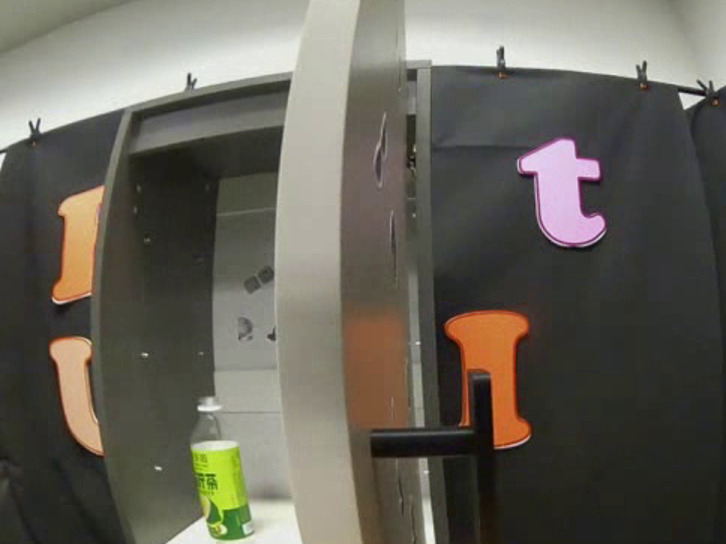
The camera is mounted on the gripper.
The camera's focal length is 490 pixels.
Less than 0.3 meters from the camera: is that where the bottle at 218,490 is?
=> no
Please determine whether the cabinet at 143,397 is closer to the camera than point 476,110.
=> yes
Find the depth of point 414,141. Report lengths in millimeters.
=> around 502 millimeters
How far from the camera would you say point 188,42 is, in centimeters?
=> around 137 centimeters
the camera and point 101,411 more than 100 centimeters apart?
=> no
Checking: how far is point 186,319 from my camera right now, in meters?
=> around 0.65 meters
